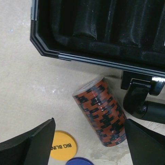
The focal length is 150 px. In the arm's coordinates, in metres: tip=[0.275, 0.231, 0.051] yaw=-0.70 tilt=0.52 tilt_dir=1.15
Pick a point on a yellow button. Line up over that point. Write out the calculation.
Yellow button: at (62, 145)
Going straight down, the gripper lands at: (89, 120)
Gap right in the picture ≈ -0.045 m
Gap up in the picture ≈ -0.063 m
Picture right, in the arm's axes = (cos(yaw), sin(yaw)) = (cos(-0.70), sin(-0.70)) = (0.765, -0.644)
Picture up, in the arm's axes = (-sin(yaw), cos(yaw)) = (0.644, 0.765)
Move = gap right × picture right + gap up × picture up = -0.045 × (0.765, -0.644) + (-0.063) × (0.644, 0.765) = (-0.075, -0.019) m
New position = tip + move = (0.275, 0.231) + (-0.075, -0.019) = (0.200, 0.212) m
Length of the move = √((-0.075)² + (-0.019)²) = 0.077 m
Lined up before the move (within 0.02 m)? 0.077 ≥ 0.02, so no
